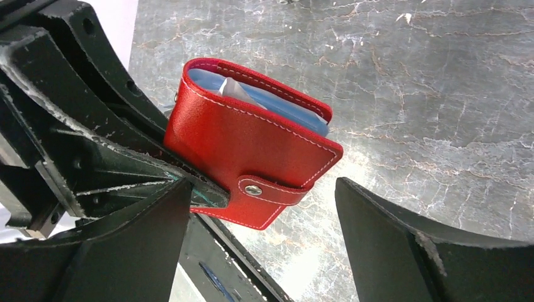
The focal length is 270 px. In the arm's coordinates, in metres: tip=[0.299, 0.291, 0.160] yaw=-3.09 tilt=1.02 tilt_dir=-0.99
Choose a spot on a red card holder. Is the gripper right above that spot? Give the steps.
Red card holder: pixel (252, 148)
Where the gripper would land: (263, 183)
Gap right in the image ≈ 0.009 m (measured in the arm's xy plane; from this camera angle, the point appears left of the landing spot)
Gap up in the image ≈ 0.020 m
Image right, in the arm's axes = (cos(yaw), sin(yaw)) = (cos(-3.09), sin(-3.09)) = (-0.999, -0.052)
Image up, in the arm's axes = (-sin(yaw), cos(yaw)) = (0.052, -0.999)
Move = gap right × image right + gap up × image up = 0.009 × (-0.999, -0.052) + 0.020 × (0.052, -0.999) = (-0.008, -0.020) m
Target = tip + move = (0.299, 0.291) + (-0.008, -0.020) = (0.291, 0.271) m
Distance to move = √((-0.008)² + (-0.020)²) = 0.022 m
Lined up (within 0.02 m)? 0.022 ≥ 0.02, so no
